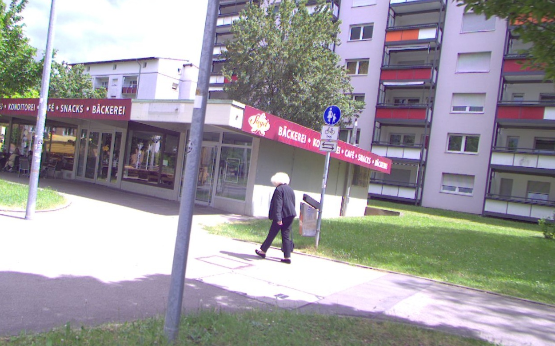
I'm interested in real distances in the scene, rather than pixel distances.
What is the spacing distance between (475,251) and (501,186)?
2100 cm

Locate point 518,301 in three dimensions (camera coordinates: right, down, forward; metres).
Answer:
(3.61, 1.88, 7.04)

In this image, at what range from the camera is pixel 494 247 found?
13.7 meters

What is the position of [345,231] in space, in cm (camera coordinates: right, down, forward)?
(206, 173, 1379)

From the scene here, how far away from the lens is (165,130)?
58.7ft

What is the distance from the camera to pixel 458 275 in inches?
337

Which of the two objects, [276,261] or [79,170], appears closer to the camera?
[276,261]

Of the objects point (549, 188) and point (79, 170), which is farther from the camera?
point (549, 188)

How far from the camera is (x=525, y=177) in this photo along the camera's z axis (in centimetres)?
3011

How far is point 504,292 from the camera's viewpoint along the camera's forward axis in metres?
7.51

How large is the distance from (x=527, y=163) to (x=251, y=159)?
19.7m

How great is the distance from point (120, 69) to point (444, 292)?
71.6 meters

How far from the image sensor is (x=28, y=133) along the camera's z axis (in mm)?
34414

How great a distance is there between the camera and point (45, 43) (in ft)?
27.1

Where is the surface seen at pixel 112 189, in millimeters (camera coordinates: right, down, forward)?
(-7321, 715, 18761)

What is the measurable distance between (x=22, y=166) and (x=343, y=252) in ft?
57.5

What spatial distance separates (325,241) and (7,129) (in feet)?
92.1

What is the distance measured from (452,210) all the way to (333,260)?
24.5m

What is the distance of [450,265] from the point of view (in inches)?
375

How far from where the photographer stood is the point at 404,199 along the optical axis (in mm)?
32386

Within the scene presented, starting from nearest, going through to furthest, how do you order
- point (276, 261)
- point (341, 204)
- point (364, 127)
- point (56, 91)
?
point (276, 261) < point (341, 204) < point (364, 127) < point (56, 91)

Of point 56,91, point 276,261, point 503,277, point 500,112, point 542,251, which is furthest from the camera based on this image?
point 56,91
